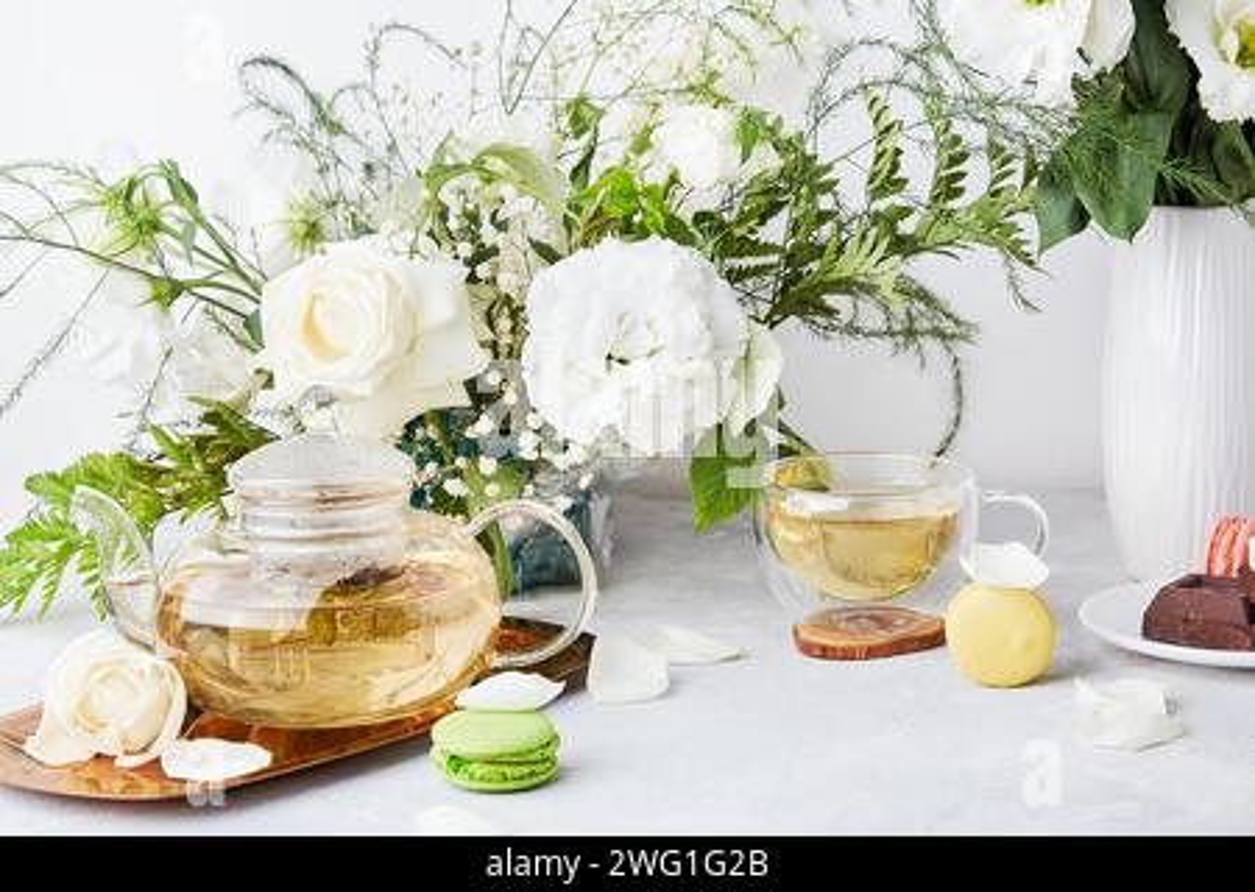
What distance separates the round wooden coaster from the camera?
1.35 meters
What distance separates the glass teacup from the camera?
1.35 meters
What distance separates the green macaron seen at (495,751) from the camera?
1.17 meters
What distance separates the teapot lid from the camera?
1.24 meters
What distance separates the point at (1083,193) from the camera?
1.38 meters
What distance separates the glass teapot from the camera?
1.22 meters
